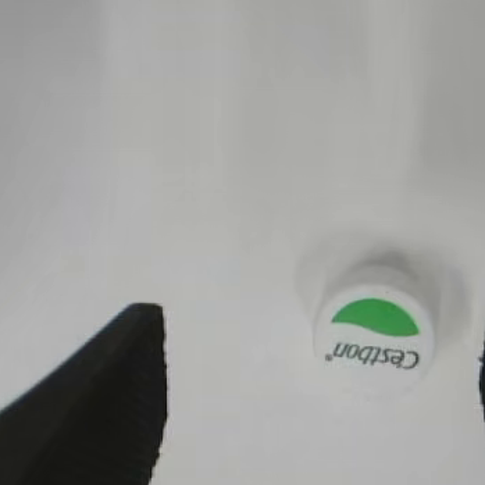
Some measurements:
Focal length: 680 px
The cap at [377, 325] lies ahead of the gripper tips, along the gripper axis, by 4 centimetres.
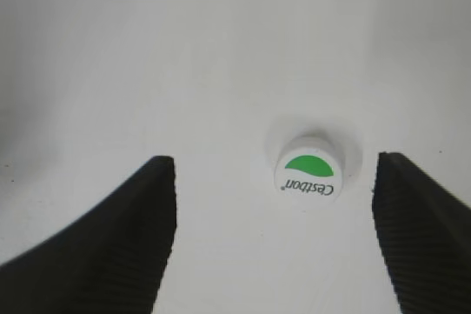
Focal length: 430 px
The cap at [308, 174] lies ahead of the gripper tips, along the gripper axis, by 5 centimetres.
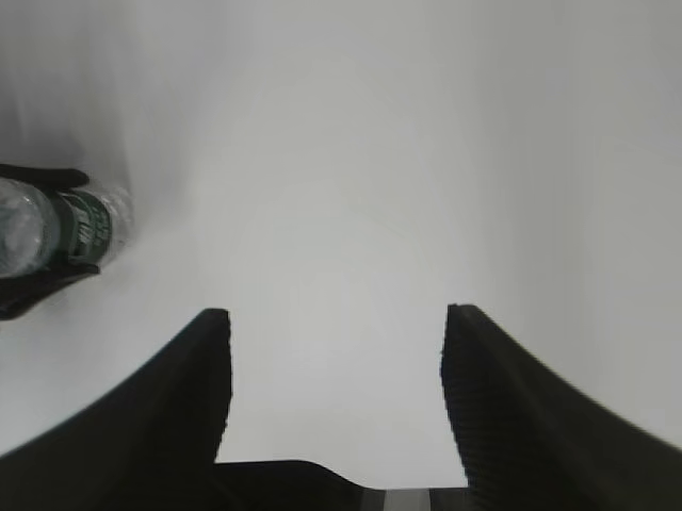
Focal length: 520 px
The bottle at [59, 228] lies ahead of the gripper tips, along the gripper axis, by 19 centimetres.
